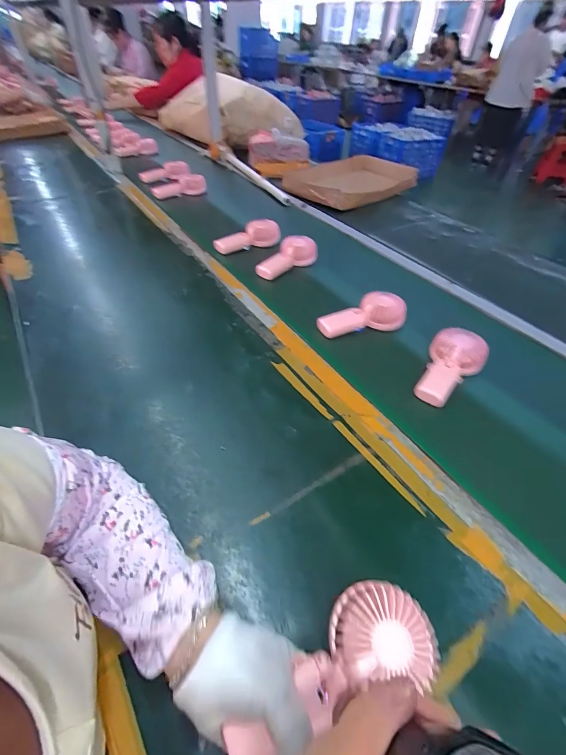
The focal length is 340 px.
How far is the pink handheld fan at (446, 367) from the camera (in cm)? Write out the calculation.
Edge pixels: (469, 330), (431, 406)
Actual size ≈ 14.8 cm
Size in pixels = √((469 - 431)² + (406 - 330)²) = 85 px
Distance = focal length · actual size / size in pixels = 340 · 14.8 / 85 = 59.2 cm
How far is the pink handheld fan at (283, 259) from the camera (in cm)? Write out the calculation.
Edge pixels: (255, 268), (316, 244)
Actual size ≈ 16.5 cm
Size in pixels = √((316 - 255)² + (268 - 244)²) = 66 px
Distance = focal length · actual size / size in pixels = 340 · 16.5 / 66 = 85.0 cm
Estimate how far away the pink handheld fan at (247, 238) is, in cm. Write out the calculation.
Edge pixels: (212, 242), (280, 231)
Actual size ≈ 19.0 cm
Size in pixels = √((280 - 212)² + (242 - 231)²) = 69 px
Distance = focal length · actual size / size in pixels = 340 · 19.0 / 69 = 93.6 cm
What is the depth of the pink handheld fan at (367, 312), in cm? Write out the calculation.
Edge pixels: (316, 319), (407, 308)
Actual size ≈ 18.6 cm
Size in pixels = √((407 - 316)² + (319 - 308)²) = 92 px
Distance = focal length · actual size / size in pixels = 340 · 18.6 / 92 = 68.7 cm
